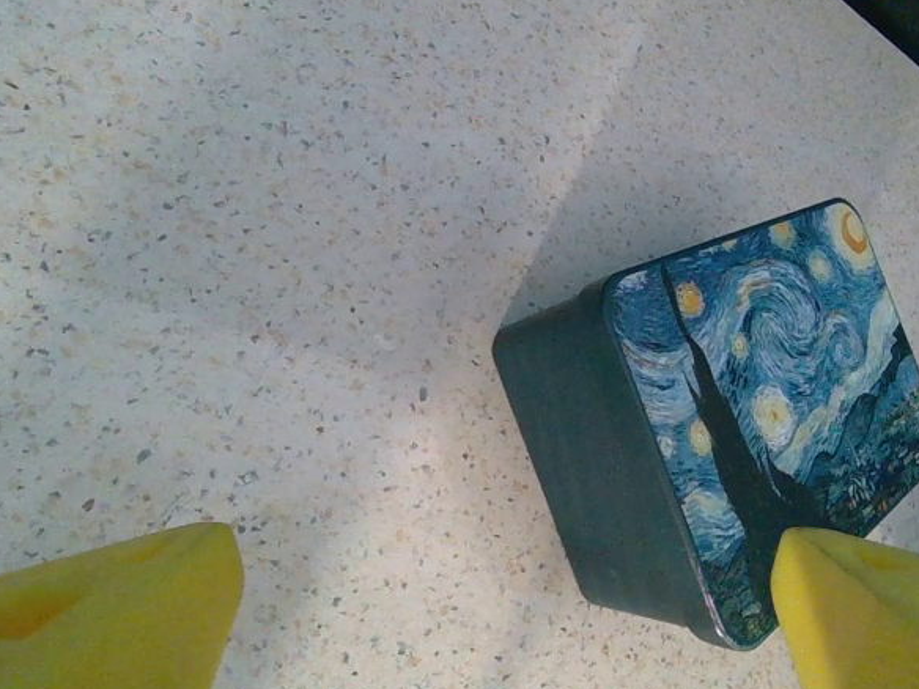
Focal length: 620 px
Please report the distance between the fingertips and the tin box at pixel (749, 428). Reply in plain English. The distance separating the tin box at pixel (749, 428) from the fingertips is 14.9 cm.
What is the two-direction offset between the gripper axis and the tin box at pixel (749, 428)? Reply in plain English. The alignment correction needed for the tin box at pixel (749, 428) in the end effector's frame is 8.5 cm right and 5.4 cm down.
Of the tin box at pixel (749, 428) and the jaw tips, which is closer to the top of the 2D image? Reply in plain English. The tin box at pixel (749, 428) is nearer the top of the 2D image than the jaw tips.
